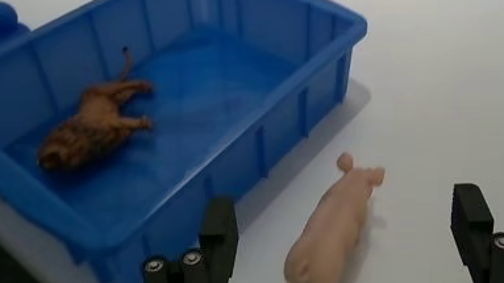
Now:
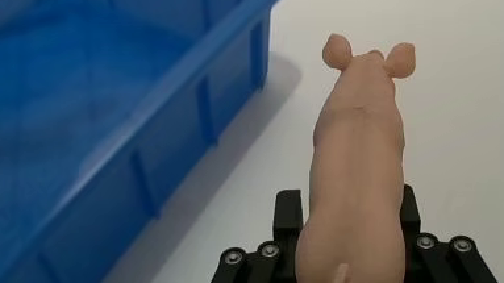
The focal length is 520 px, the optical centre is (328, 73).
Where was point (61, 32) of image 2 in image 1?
[206, 51]
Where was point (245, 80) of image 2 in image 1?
[330, 96]
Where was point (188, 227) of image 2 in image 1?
[285, 186]
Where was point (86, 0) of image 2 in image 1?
[223, 31]
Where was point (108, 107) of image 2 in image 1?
[236, 104]
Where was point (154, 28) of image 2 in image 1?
[269, 54]
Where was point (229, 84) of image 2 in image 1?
[320, 96]
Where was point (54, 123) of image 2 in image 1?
[202, 111]
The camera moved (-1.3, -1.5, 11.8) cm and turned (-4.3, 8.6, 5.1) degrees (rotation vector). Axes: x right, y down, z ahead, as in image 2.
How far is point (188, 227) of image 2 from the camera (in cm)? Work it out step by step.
Match in image 1: (285, 186)
Lens distortion: small
With the camera's turn undone = (285, 186) rotated by (4.3, -8.6, -5.1) degrees = (215, 155)
Parallax in y = 155 − 227 = -72 px
Pixels from centre = 155 − 73 = 82 px
Depth = (focal length × move down − pixels from centre × move ahead) ÷ parallax = (520 × (-1.5) − 82 × 11.8) ÷ (-72) = (-780 − 967.6) ÷ (-72) = -1747.6 ÷ (-72) = 24.3 cm
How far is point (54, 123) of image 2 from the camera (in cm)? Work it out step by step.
Match in image 1: (202, 111)
Lens distortion: small
With the camera's turn undone = (202, 111) rotated by (4.3, -8.6, -5.1) degrees = (119, 88)
Parallax in x = 119 − 54 = 65 px
Pixels from centre = 119 − 328 = -209 px
Depth = (focal length × move right − pixels from centre × move ahead) ÷ parallax = (520 × (-1.3) − (-209) × 11.8) ÷ 65 = (-676 − (-2466.2)) ÷ 65 = 1790.2 ÷ 65 = 27.5 cm
